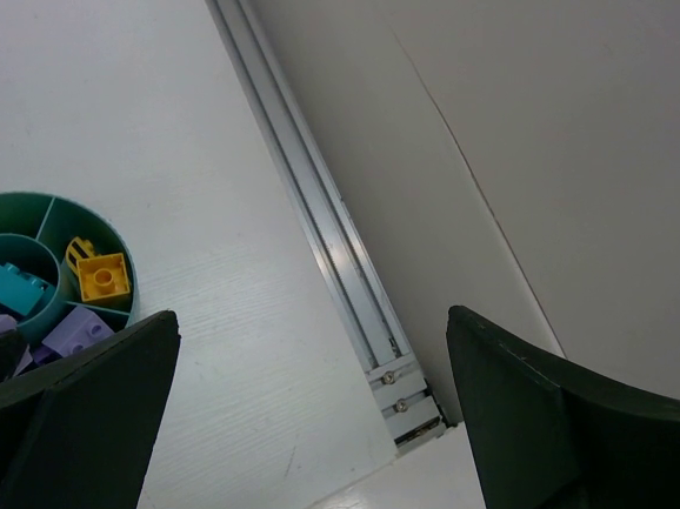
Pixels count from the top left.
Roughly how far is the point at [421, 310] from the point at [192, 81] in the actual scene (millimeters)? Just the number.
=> 355
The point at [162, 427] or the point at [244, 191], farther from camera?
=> point at [244, 191]
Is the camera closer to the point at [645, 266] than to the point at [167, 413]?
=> yes
